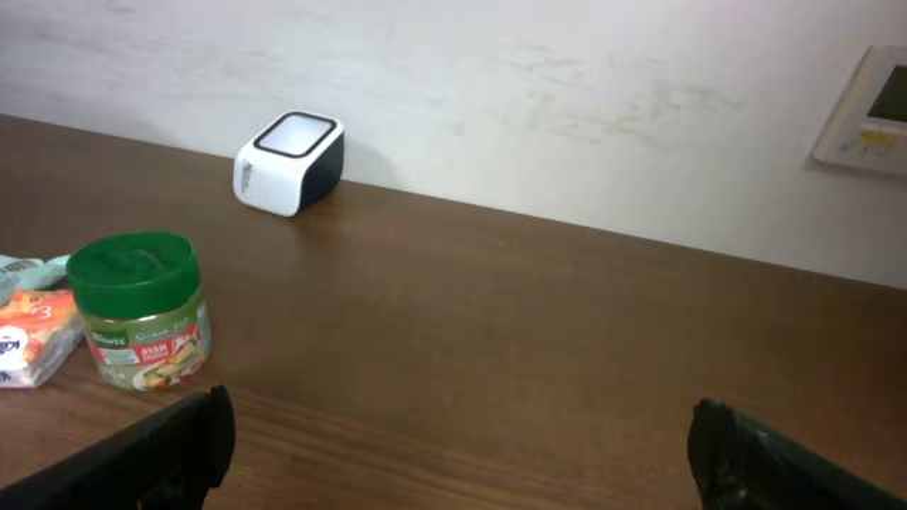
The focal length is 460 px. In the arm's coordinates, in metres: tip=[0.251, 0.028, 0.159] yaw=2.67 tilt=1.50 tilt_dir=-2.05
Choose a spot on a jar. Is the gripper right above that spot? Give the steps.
Jar: at (133, 269)
Spot straight below the gripper: below the image
Offset right in the image ≈ -0.177 m
Offset up in the image ≈ 0.161 m
Image right, in the arm's axes = (cos(yaw), sin(yaw)) = (cos(2.67), sin(2.67)) = (-0.891, 0.454)
Image up, in the arm's axes = (-sin(yaw), cos(yaw)) = (-0.454, -0.891)
Move = offset right × image right + offset up × image up = -0.177 × (-0.891, 0.454) + 0.161 × (-0.454, -0.891) = (0.085, -0.224) m
New position = tip + move = (0.251, 0.028) + (0.085, -0.224) = (0.336, -0.196) m
Length of the move = √(0.085² + (-0.224)²) = 0.240 m
Lined up (within 0.02 m)? 0.240 ≥ 0.02, so no
